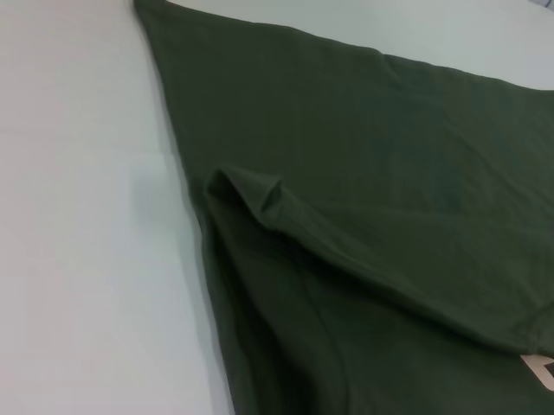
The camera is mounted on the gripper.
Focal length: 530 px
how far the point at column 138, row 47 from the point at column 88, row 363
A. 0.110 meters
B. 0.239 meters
B
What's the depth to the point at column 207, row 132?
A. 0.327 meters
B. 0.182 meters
A
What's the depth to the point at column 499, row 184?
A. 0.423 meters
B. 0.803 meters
A
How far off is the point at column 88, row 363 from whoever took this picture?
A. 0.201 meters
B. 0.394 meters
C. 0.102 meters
A
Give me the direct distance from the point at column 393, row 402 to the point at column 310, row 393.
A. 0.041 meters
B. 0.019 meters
A
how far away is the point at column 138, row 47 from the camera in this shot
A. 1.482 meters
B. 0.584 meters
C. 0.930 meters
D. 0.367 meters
D
